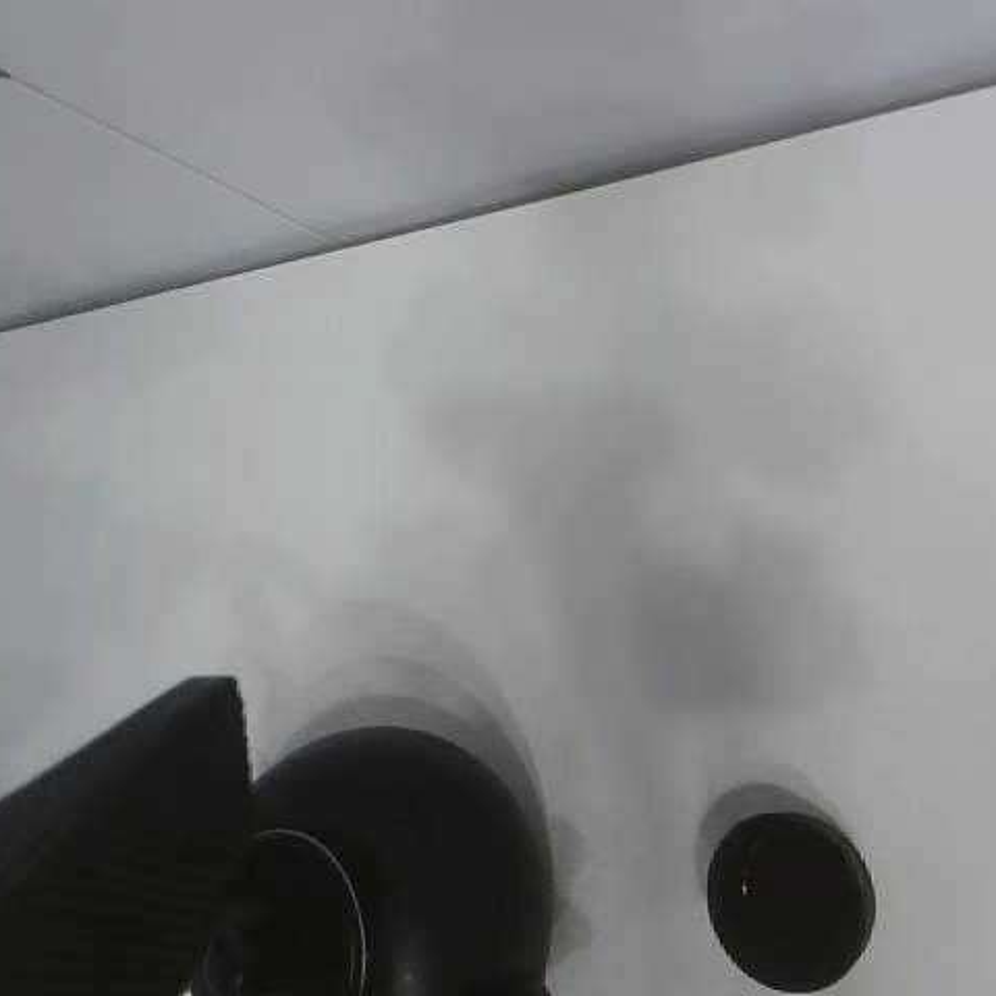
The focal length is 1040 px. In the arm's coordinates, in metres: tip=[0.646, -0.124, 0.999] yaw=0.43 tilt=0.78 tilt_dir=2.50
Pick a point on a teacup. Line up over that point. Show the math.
Teacup: pixel (789, 899)
Spot straight below the gripper: (917, 764)
Offset right in the picture ≈ -0.041 m
Offset up in the picture ≈ -0.041 m
Picture right, in the arm's axes = (cos(yaw), sin(yaw)) = (cos(0.43), sin(0.43)) = (0.909, 0.417)
Picture up, in the arm's axes = (-sin(yaw), cos(yaw)) = (-0.417, 0.909)
Move = offset right · picture right + offset up · picture up = -0.041 · (0.909, 0.417) + (-0.041) · (-0.417, 0.909) = (-0.020, -0.054) m
Target = tip + move = (0.646, -0.124) + (-0.020, -0.054) = (0.626, -0.178) m
Distance to move = √((-0.020)² + (-0.054)²) = 0.058 m
Lined up before the move (within 0.02 m)? 0.058 ≥ 0.02, so no
